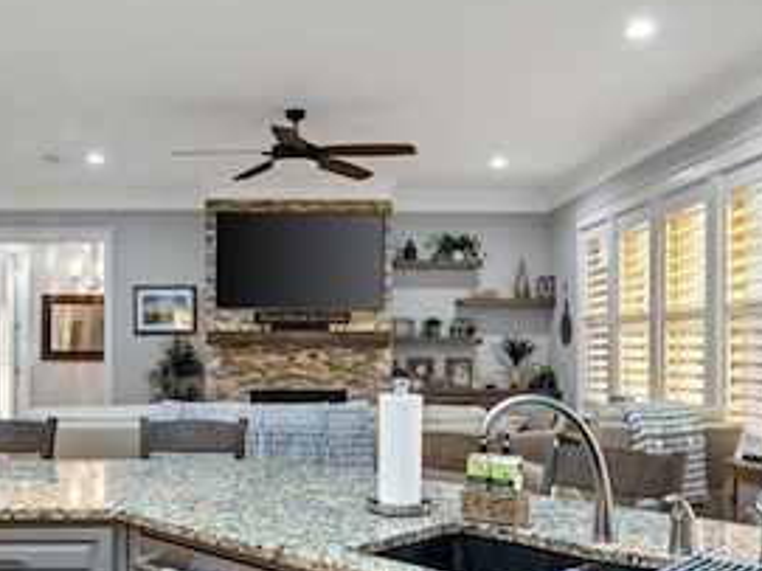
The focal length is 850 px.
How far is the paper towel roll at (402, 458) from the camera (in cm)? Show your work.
Endpoints: (399, 391), (399, 511)
Actual size ≈ 28.5 cm
Size in pixels = 511 - 391 = 120 px
Distance = focal length · actual size / size in pixels = 850 · 28.5 / 120 = 201.9 cm
